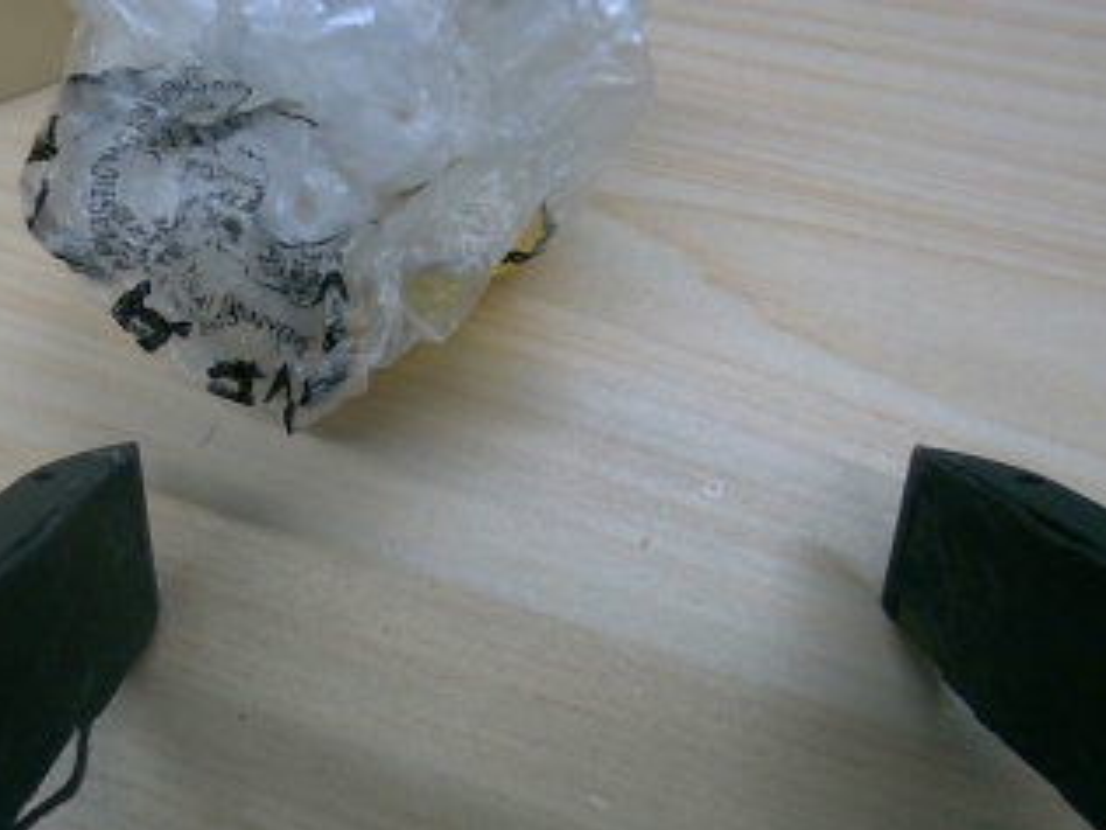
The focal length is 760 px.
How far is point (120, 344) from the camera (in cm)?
11.8
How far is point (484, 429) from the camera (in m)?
0.11
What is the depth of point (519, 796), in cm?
8.9
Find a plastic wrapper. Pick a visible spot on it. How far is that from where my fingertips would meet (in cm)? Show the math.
Where the fingertips would meet: pixel (506, 478), depth ≈ 11.2 cm
Plastic wrapper: pixel (309, 159), depth ≈ 9.0 cm
Forward = object depth - fingertip depth = 9.0 - 11.2 = -2.2 cm
Right of the fingertips ≈ -2.5 cm
Down from the fingertips ≈ -3.9 cm
Distance = √(forward² + right² + down²) = √((-2.2)² + (-2.5)² + (-3.9)²) = 5.1 cm
